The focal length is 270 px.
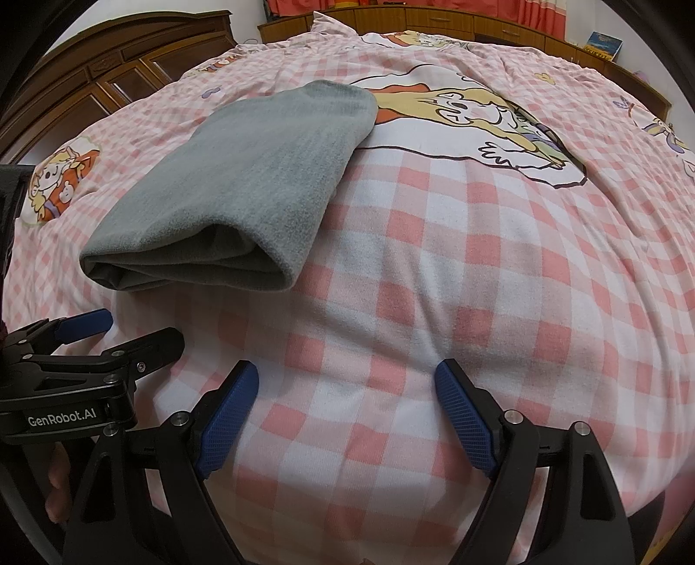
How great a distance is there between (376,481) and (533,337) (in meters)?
0.08

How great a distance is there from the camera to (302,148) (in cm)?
10.5

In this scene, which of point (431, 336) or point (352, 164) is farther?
point (352, 164)

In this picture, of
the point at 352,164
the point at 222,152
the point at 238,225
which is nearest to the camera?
the point at 238,225

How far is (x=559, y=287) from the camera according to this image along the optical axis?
0.09 meters

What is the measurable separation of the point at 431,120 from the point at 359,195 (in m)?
0.12

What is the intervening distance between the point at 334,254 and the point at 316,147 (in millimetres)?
50

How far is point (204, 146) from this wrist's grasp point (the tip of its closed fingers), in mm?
158

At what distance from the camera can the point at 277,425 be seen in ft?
0.31

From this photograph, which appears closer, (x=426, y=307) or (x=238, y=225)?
(x=238, y=225)

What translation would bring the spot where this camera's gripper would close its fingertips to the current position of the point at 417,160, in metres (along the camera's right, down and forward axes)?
(0.039, -0.113, 0.009)

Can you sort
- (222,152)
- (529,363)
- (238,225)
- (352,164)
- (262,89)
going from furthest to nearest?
1. (262,89)
2. (352,164)
3. (222,152)
4. (529,363)
5. (238,225)

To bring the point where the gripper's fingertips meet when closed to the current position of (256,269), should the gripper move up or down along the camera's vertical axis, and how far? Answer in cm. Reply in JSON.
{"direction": "up", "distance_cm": 4.4}

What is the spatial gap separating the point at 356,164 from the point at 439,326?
99mm

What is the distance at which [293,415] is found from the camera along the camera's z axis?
98 millimetres

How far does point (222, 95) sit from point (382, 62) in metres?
0.28

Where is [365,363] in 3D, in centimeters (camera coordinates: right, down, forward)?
(0.7, 2.9, 10.7)

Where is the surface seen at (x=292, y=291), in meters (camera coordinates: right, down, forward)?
(-0.023, 0.000, 0.114)

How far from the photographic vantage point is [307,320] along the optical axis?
110mm

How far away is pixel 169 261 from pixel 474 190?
0.14 meters

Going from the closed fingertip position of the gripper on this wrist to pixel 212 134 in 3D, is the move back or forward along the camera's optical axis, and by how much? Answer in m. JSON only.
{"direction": "forward", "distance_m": 0.022}

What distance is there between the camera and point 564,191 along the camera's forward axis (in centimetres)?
13.2

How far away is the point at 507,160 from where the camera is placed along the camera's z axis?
0.457ft

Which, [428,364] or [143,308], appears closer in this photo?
[428,364]

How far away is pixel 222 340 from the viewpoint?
11.5 cm

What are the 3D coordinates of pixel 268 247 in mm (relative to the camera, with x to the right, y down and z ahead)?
(-21, -12, 70)

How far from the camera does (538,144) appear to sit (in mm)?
170
